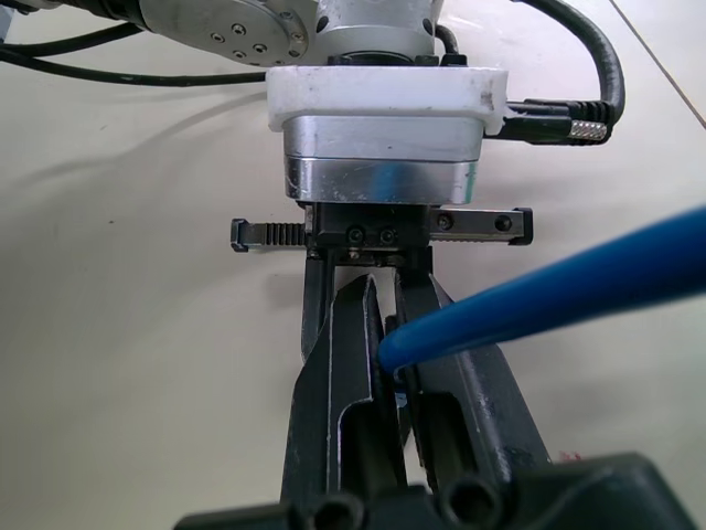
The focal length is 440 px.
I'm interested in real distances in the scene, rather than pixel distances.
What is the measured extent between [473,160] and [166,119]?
0.635ft

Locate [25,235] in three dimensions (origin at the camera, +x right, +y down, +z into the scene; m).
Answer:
(-0.151, -0.014, 0.200)

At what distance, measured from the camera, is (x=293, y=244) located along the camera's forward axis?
154 mm

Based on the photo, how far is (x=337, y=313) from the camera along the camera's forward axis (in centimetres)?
8.7

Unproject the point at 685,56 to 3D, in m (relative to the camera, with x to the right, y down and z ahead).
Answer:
(0.199, -0.125, 0.258)

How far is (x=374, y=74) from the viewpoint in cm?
8.8

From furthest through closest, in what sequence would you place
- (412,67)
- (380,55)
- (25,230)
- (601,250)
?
1. (25,230)
2. (380,55)
3. (412,67)
4. (601,250)

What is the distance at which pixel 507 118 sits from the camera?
10.8 centimetres

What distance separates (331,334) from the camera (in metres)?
0.079

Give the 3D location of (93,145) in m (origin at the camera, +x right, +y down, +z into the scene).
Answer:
(-0.131, -0.062, 0.220)

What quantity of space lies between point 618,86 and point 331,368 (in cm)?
11.1

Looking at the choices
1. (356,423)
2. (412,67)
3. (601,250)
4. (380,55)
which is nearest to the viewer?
(601,250)

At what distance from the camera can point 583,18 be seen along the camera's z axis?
132 millimetres

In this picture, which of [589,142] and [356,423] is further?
[589,142]

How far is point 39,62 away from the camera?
0.705ft

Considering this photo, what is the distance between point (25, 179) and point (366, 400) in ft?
0.751

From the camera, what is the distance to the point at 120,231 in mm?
201

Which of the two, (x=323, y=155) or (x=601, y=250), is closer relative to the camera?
(x=601, y=250)

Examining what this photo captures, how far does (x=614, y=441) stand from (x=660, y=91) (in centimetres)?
19.8

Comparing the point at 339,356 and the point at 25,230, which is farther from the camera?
the point at 25,230

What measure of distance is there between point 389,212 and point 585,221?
13.3 cm

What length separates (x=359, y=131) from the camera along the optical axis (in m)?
0.091

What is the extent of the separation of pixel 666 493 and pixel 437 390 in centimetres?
2.7
